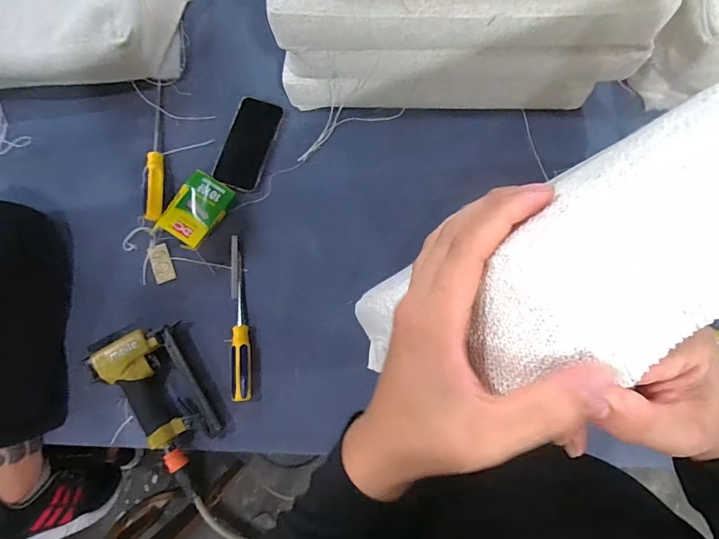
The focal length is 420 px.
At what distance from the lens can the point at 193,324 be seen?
2.202 feet

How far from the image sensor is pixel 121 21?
676mm

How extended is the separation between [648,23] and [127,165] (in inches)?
31.79

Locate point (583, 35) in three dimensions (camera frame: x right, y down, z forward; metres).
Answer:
(0.286, -0.298, 0.541)

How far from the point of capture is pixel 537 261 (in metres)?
0.192

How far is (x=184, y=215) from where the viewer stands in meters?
0.687

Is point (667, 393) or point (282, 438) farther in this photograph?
point (282, 438)

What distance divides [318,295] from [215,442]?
275 mm

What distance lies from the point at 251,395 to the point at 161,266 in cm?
25.7

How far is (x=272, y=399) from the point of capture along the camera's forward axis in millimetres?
668

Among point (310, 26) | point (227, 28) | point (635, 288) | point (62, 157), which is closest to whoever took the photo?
point (635, 288)

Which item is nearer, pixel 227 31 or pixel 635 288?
pixel 635 288

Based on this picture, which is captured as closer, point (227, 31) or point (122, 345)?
point (122, 345)

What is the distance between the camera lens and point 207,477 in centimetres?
146.4

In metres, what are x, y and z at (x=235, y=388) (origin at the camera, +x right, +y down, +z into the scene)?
(-0.188, 0.179, 0.641)

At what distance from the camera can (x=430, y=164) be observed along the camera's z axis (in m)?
0.750

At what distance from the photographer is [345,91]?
675 mm

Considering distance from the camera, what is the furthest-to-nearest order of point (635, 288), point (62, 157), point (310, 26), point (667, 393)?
point (62, 157) > point (310, 26) > point (667, 393) > point (635, 288)

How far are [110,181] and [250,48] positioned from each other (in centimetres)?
34.1

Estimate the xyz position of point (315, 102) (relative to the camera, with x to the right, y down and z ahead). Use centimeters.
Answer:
(-7.4, -28.2, 71.5)

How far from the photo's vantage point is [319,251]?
0.720 m

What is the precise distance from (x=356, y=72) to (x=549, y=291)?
0.544 meters

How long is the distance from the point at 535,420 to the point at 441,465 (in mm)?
55
